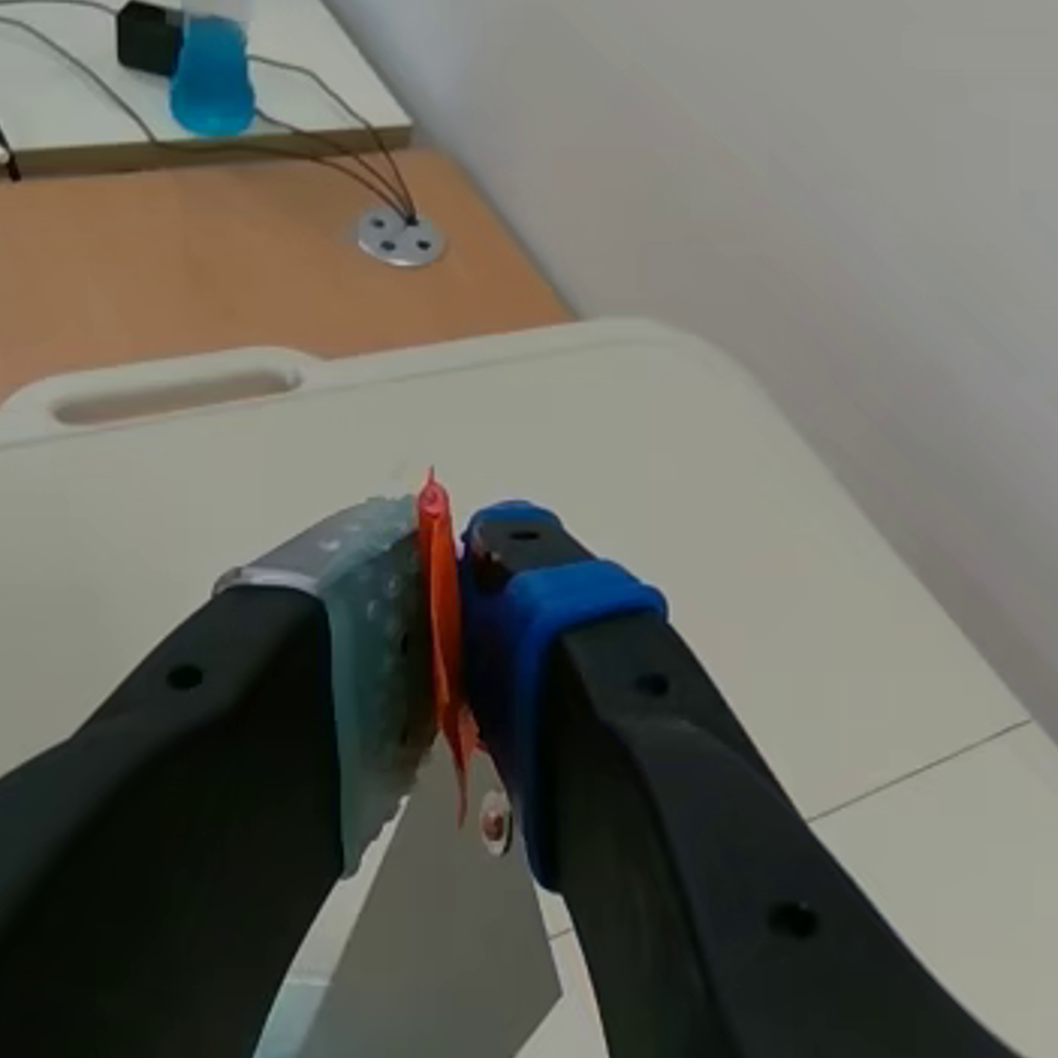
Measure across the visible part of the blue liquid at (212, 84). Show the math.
Real span ≈ 8.8 cm
Edge pixels: (212, 19), (212, 134)
Apparent span = 134 − 19 = 115 px
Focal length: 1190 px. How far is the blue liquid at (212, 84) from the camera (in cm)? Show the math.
Depth = focal length × real span ÷ apparent span = 1190 × 8.8 ÷ 115 = 91.1 cm
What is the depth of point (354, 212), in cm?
96.0
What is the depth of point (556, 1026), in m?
0.356
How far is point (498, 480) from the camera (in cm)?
50.0
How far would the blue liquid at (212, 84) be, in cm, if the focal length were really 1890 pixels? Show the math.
Depth = focal length × real span ÷ apparent span = 1890 × 8.8 ÷ 115 = 144.6 cm
